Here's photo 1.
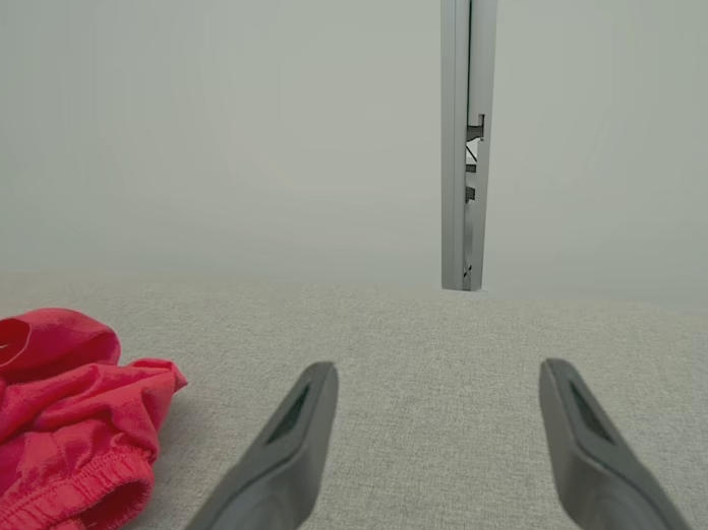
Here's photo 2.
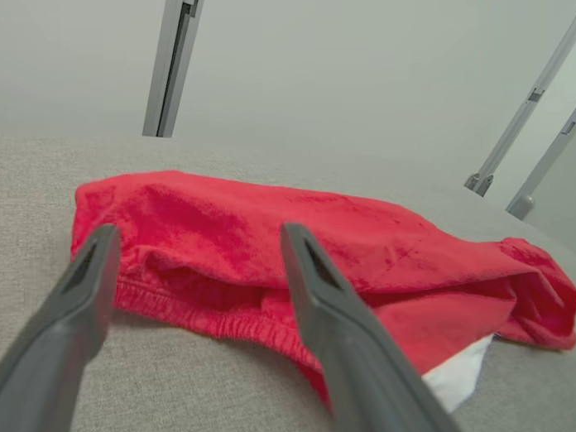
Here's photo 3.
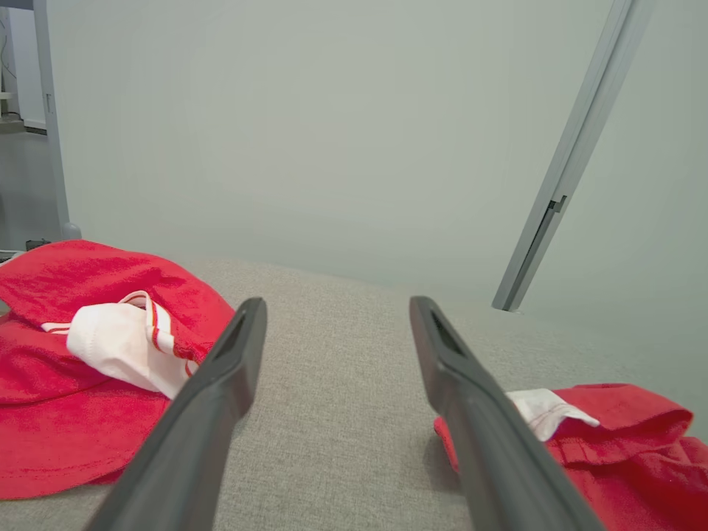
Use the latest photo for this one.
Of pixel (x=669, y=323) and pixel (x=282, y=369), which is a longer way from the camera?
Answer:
pixel (x=669, y=323)
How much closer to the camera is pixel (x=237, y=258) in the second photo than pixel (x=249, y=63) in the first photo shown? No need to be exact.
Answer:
15 inches
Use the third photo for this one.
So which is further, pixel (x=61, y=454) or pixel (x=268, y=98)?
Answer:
pixel (x=268, y=98)
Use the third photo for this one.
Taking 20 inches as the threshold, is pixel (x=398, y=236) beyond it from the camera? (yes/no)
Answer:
yes
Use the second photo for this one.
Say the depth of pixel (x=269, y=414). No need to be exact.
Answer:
about 8 inches
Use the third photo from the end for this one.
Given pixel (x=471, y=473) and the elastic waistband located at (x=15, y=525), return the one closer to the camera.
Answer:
the elastic waistband located at (x=15, y=525)
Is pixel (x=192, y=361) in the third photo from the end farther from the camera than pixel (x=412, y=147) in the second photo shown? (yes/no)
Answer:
no
